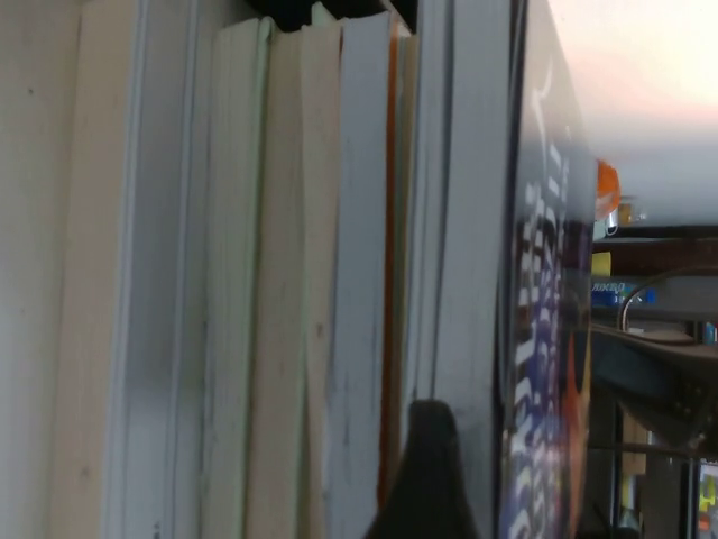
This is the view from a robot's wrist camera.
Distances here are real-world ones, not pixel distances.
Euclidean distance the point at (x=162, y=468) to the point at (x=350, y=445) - 5.8 cm.
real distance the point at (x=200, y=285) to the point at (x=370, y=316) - 6.1 cm.
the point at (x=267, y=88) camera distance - 20.1 cm.
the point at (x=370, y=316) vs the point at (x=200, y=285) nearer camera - The point at (x=370, y=316).
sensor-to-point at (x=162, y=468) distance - 19.3 cm.
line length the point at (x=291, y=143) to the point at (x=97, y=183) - 5.9 cm.
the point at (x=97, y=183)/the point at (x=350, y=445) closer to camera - The point at (x=350, y=445).
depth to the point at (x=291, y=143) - 19.6 cm.
